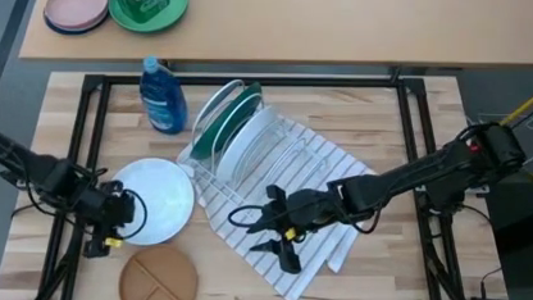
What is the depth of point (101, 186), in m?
0.944
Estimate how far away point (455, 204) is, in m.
0.905
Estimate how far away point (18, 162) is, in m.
0.748
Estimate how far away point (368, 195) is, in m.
0.731
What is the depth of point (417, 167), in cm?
69.9
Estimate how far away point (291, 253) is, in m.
0.779
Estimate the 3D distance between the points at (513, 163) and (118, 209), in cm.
70.8
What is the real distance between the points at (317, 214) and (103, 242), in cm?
45.7
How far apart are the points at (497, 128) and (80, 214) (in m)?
0.804
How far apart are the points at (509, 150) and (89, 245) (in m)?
0.812
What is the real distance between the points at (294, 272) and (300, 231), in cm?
7.8
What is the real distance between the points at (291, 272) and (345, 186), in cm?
19.5
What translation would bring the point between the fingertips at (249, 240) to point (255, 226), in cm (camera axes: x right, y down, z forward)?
1.4, -3.1, -0.6
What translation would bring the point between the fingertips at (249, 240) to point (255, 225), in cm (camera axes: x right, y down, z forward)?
1.4, -3.3, -0.4
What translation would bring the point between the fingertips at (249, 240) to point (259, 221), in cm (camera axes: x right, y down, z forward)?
2.2, -4.2, -0.8
